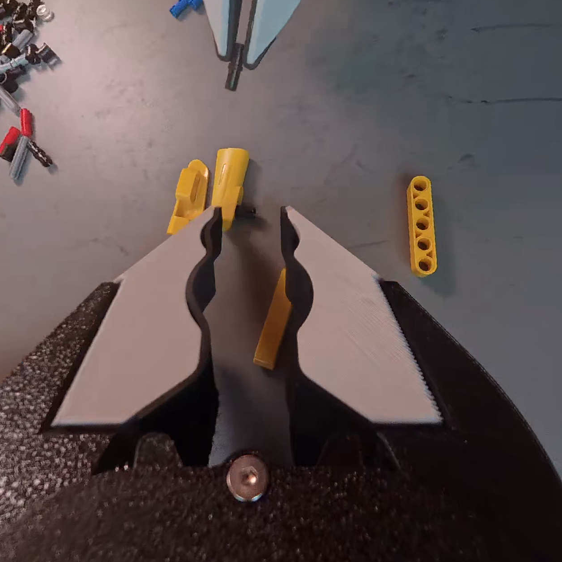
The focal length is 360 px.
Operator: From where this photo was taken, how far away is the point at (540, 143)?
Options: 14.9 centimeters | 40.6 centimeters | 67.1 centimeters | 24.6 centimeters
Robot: 14.9 centimeters
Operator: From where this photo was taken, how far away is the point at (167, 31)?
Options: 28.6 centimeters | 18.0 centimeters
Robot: 18.0 centimeters
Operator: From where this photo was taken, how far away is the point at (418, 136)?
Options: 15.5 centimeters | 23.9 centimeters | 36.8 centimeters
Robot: 15.5 centimeters
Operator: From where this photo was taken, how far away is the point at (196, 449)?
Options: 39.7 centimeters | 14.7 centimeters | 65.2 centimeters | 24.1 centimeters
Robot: 14.7 centimeters
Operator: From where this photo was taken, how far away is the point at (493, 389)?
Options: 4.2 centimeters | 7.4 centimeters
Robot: 7.4 centimeters
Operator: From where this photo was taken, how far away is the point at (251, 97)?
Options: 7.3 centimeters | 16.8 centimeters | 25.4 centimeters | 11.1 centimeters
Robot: 16.8 centimeters
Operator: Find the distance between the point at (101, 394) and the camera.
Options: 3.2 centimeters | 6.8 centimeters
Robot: 6.8 centimeters
